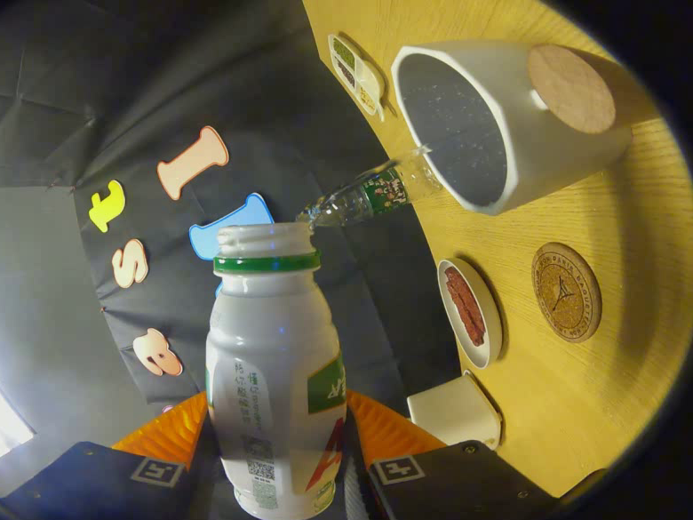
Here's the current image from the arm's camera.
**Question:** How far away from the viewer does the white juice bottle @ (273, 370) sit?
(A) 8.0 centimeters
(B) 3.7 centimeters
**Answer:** A

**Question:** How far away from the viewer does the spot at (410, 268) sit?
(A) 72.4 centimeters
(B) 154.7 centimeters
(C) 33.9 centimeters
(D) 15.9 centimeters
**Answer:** A

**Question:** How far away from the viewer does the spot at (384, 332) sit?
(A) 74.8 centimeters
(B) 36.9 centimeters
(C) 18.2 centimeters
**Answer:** A

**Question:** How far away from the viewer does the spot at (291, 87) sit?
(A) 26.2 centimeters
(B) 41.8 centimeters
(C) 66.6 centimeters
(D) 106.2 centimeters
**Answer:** C

